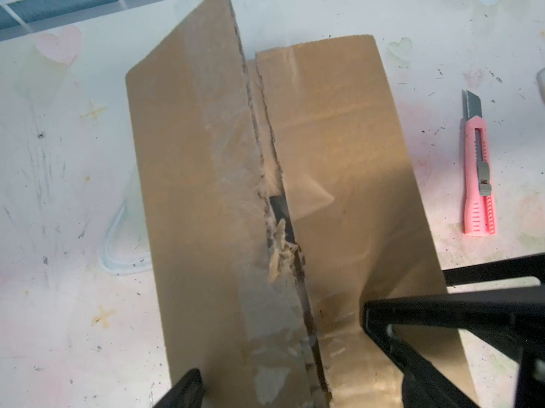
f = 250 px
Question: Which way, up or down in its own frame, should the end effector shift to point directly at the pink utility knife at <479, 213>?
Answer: down

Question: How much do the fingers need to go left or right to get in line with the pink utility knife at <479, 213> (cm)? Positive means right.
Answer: 21.5

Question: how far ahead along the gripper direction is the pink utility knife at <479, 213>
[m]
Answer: 0.210

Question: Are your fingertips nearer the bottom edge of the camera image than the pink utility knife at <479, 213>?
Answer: yes

